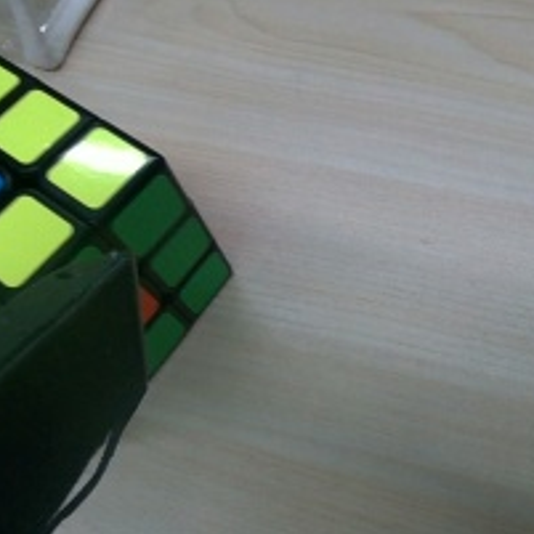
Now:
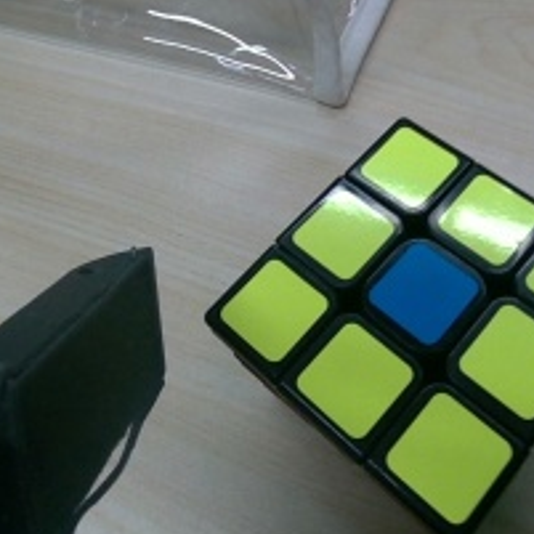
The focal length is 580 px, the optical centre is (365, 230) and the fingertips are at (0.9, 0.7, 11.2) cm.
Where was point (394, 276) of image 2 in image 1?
out of view
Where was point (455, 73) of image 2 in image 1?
[167, 30]
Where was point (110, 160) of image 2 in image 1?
out of view
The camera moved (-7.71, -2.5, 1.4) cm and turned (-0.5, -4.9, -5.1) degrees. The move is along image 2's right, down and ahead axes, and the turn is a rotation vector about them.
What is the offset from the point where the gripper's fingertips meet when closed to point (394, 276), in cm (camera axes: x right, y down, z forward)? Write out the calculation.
Same point in image 1: out of view, so can't triangulate
Estimated depth ≈ 10.2 cm
Right of the camera = (x - centre x) × depth / focal length = (394 - 365) × 10.2 / 580 = 0.5 cm
Down from the camera = (y - centre y) × depth / focal length = (276 - 230) × 10.2 / 580 = 0.8 cm
Offset = (right, down, depth) - fingertips = (0.5, 0.8, 10.2) - (0.9, 0.7, 11.2) = (-0.4, 0.1, -1.0) cm
If I closed now, would that point be between the fingertips? yes
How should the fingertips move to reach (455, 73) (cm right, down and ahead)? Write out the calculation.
Same point in image 1: (167, 30)
Lens distortion: small
Without the rotation = (167, 30) rotated by (0.5, 4.9, 5.1) degrees = (239, 15)
Shift in x = 239 - 455 = -216 px
Pixels from centre = 239 - 365 = -126 px
Depth = (focal length × move right - pixels from centre × move ahead) / shift = (580 × (-7.71) - (-126) × 1.4) / (-216) = (-4471.8 - (-176.4)) / (-216) = -4295.4 / (-216) = 19.9 cm
Right of the camera = (x - centre x) × depth / focal length = (455 - 365) × 19.9 / 580 = 3.1 cm
Down from the camera = (y - centre y) × depth / focal length = (73 - 230) × 19.9 / 580 = -5.4 cm
Offset = (right, down, depth) - fingertips = (3.1, -5.4, 19.9) - (0.9, 0.7, 11.2) = (2.2, -6.1, 8.7) cm
If I closed now, would that point be between the fingertips? no
